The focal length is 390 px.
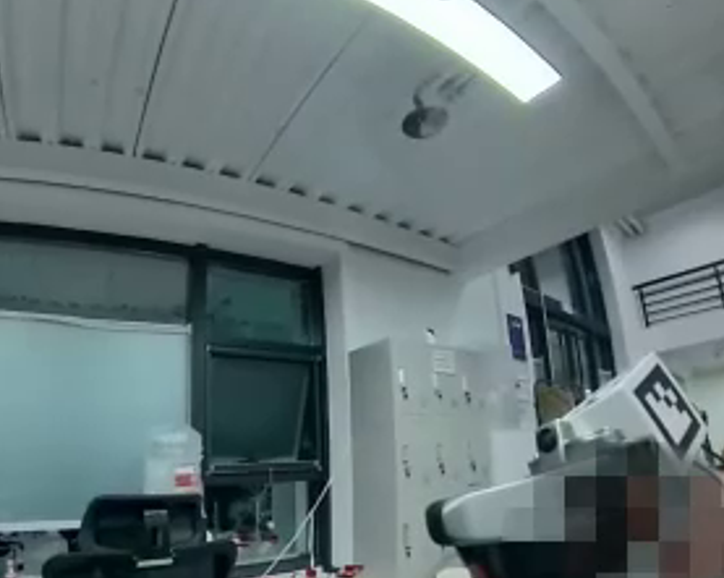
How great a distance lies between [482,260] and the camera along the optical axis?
3.504 meters

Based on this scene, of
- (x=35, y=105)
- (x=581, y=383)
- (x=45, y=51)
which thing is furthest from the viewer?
(x=581, y=383)

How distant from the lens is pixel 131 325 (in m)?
2.185

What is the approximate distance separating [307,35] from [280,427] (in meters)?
2.287

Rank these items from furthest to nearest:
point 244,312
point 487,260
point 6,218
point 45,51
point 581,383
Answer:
point 581,383
point 487,260
point 244,312
point 6,218
point 45,51

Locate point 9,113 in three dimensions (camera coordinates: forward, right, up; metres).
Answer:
(1.536, -1.700, 1.043)

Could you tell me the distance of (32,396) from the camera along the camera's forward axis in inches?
65.25

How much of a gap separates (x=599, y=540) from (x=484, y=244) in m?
3.451

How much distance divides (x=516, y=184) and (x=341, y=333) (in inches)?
63.35

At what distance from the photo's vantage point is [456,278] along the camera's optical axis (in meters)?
3.750

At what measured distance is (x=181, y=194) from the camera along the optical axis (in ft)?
7.393

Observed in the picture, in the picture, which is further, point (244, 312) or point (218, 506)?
point (244, 312)

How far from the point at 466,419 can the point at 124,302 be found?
2.352m

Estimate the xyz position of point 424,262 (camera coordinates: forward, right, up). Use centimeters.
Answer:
(346.7, 52.4, 22.3)

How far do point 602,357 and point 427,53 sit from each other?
20.616 ft

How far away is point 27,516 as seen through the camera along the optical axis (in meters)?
1.380

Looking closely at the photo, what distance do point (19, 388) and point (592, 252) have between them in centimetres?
871.9

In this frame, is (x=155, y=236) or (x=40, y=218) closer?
(x=40, y=218)

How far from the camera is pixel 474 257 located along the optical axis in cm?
355.3

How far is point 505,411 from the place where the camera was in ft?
9.275

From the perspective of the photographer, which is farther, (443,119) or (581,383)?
(581,383)

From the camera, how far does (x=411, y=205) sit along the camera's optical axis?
3069 mm

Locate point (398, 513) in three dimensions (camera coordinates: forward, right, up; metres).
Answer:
(1.953, 0.250, -1.196)
